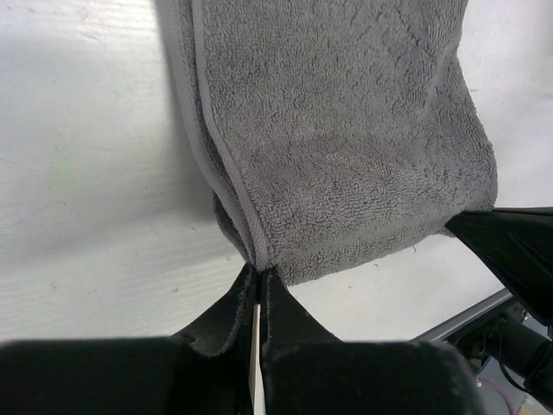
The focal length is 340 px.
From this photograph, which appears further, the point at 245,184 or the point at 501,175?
the point at 501,175

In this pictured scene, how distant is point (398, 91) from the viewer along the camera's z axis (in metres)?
0.208

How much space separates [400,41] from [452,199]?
10.1cm

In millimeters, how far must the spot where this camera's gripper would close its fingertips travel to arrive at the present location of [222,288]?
80

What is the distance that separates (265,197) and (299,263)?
0.033 metres

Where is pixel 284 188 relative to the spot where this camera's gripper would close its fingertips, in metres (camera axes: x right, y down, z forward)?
(0.009, -0.034, 0.009)

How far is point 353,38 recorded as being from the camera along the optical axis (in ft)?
0.623

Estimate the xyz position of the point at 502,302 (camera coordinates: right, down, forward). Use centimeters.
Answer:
(31.4, 13.1, 47.4)

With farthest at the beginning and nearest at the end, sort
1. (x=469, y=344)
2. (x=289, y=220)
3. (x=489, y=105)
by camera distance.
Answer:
(x=469, y=344), (x=489, y=105), (x=289, y=220)

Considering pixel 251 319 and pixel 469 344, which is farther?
pixel 469 344

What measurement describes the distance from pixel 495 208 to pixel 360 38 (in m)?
0.136

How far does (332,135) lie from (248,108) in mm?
52

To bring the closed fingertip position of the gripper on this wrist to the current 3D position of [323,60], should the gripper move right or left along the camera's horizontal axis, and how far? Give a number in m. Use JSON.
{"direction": "right", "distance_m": 0.031}

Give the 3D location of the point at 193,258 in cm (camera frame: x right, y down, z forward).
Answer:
(-5.2, 2.9, 19.9)

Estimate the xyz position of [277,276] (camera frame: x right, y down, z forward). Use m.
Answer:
(-0.002, 0.024, 0.123)

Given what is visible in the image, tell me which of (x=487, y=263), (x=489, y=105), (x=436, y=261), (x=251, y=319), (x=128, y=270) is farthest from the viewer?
(x=436, y=261)

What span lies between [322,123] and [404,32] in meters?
0.079

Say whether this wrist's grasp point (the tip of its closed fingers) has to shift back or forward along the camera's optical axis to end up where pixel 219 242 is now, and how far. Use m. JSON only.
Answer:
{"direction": "forward", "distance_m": 0.056}

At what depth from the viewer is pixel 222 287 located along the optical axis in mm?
217

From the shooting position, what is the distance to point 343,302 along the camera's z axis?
29.1 centimetres

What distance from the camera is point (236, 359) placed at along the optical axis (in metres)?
0.056

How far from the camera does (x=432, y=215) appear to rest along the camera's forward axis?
199 mm

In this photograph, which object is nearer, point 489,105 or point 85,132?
point 85,132

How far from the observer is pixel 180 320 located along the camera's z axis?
0.210 metres

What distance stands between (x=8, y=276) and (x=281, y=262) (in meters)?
0.125

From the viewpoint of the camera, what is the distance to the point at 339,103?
19.4 centimetres

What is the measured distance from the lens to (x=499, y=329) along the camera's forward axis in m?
0.463
